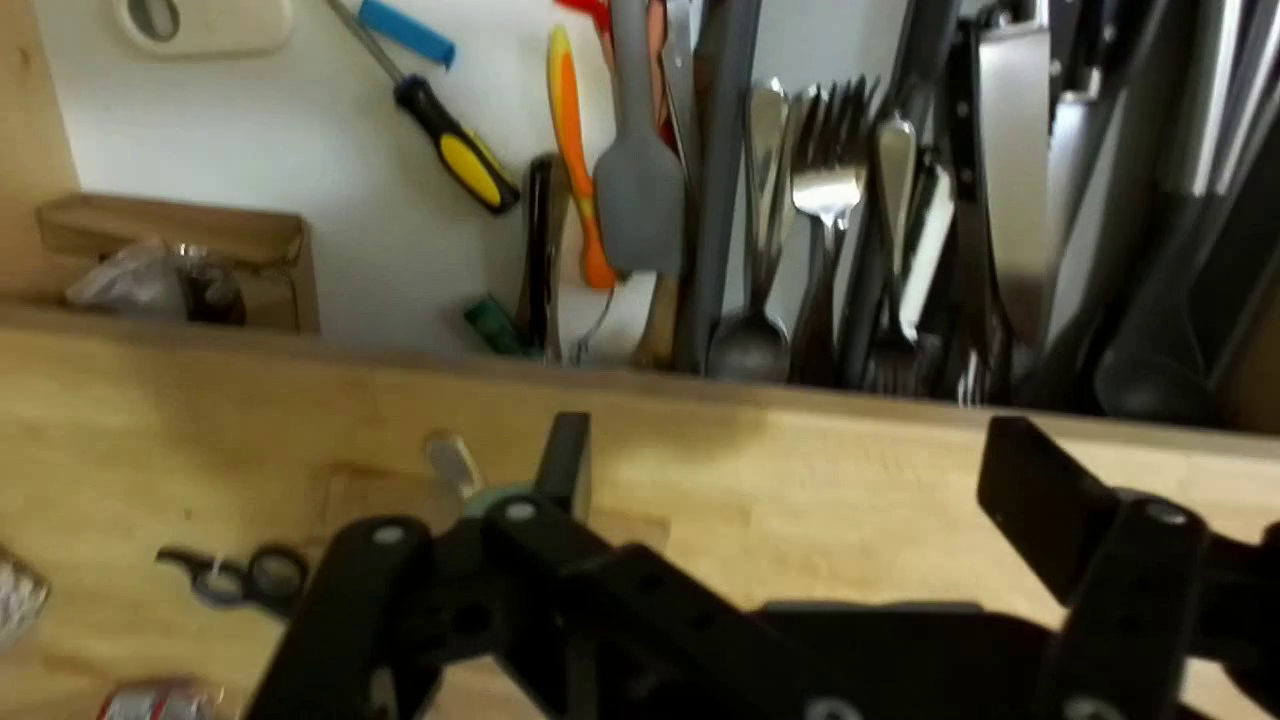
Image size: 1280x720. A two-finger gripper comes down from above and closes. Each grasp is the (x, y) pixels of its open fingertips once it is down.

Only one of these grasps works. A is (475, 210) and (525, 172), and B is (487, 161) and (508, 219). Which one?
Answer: A

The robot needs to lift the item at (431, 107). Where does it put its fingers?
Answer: [[435, 170], [485, 120]]

